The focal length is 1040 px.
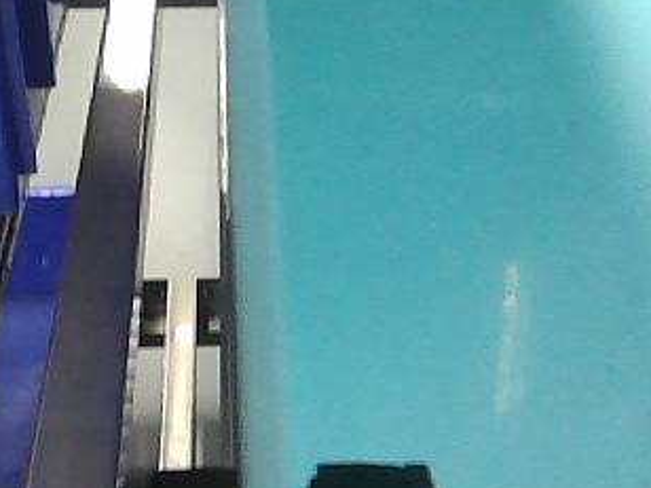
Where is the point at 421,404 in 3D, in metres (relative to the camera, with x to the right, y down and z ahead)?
(0.021, 0.035, 0.228)

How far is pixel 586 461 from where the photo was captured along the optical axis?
0.22 metres

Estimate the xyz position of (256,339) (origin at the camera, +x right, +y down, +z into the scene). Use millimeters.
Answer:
(-8, 12, 126)

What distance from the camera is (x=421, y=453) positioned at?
227 millimetres

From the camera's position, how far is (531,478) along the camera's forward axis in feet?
0.72

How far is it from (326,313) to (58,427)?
23.9cm

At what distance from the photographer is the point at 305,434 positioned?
24.3 cm

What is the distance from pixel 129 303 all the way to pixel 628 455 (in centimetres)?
33.4

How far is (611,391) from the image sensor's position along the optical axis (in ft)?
0.71

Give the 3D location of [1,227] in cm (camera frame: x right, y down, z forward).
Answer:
(-18.7, -1.0, 58.9)

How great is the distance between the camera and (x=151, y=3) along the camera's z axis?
77.2 centimetres

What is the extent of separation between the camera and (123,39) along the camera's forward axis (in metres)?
0.71

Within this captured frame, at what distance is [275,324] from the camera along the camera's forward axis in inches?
5.14

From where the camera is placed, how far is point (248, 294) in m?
0.14
